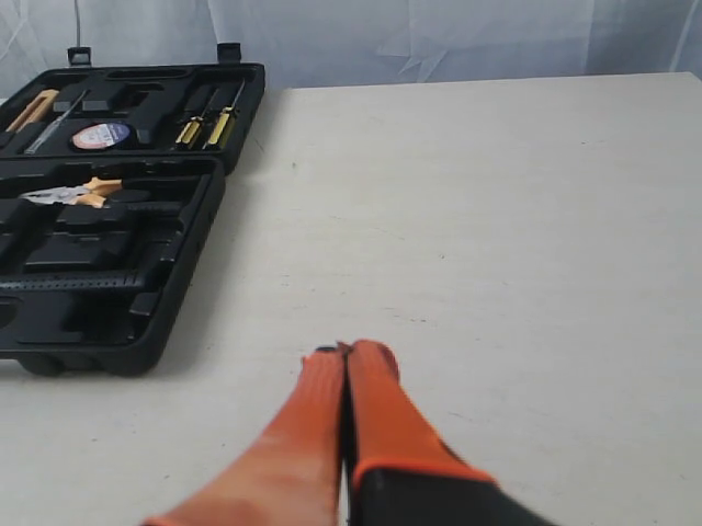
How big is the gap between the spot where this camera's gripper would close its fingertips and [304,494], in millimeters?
56

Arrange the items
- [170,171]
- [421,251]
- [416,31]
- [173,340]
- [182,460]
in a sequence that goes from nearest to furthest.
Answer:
[182,460] → [173,340] → [421,251] → [170,171] → [416,31]

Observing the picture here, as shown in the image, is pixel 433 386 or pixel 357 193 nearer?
pixel 433 386

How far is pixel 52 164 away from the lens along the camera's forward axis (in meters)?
0.47

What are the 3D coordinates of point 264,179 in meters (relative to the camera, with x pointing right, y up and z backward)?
(-0.078, 0.056, -0.497)

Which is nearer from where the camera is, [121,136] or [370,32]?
[121,136]

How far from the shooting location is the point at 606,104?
0.58 metres

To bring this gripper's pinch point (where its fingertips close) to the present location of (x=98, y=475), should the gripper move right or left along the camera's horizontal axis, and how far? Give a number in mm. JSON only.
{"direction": "left", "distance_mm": 128}

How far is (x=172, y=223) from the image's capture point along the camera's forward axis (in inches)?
16.36

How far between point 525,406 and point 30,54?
754mm

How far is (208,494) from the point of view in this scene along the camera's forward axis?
64 mm

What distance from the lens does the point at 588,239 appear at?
0.41m

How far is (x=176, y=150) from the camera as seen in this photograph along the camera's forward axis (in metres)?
0.51

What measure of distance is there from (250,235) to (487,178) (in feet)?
0.70

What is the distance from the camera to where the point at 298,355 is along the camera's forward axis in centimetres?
33.3

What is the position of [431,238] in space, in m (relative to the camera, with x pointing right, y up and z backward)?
(0.064, 0.001, -0.416)

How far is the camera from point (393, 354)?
330 millimetres

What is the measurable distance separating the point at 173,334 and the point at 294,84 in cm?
46.5

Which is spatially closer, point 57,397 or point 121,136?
point 57,397

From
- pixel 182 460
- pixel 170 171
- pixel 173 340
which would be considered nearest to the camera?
pixel 182 460

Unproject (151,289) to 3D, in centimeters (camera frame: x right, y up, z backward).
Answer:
(-12.6, -3.2, -34.8)

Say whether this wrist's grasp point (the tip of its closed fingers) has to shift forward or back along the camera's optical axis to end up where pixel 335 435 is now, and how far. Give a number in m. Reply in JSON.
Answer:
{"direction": "back", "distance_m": 0.040}

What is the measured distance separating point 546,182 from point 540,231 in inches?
2.84

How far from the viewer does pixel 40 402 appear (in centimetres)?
31.7

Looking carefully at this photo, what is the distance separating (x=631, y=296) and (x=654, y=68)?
0.46m

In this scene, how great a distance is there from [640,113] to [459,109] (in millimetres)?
181

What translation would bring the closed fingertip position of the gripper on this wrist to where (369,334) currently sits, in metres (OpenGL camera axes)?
(0.013, -0.028, -0.223)
